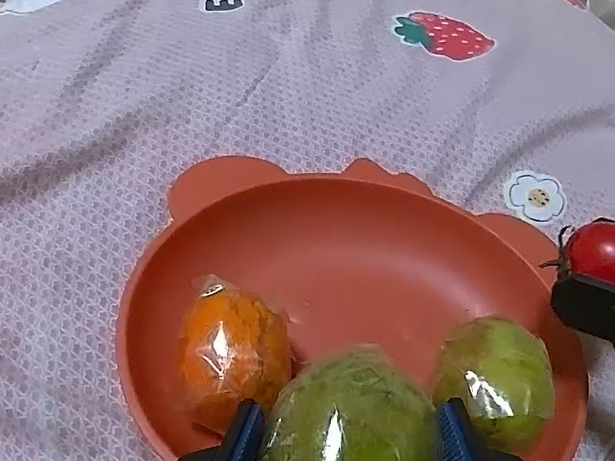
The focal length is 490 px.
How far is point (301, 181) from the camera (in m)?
0.181
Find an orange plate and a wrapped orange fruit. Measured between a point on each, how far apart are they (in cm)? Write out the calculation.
Orange plate: at (348, 242), depth ≈ 18.5 cm
Wrapped orange fruit: at (233, 345), depth ≈ 12.5 cm
Offset in the image plane ≈ 4.5 cm
Depth offset = 18.5 − 12.5 = 6.0 cm
Distance = √(offset in the image plane² + depth offset²) = √(4.5² + 6.0²) = 7.5 cm
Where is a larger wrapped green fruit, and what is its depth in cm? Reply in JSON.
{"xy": [348, 456], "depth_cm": 9.5}
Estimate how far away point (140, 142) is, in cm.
18.2
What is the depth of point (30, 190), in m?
0.156
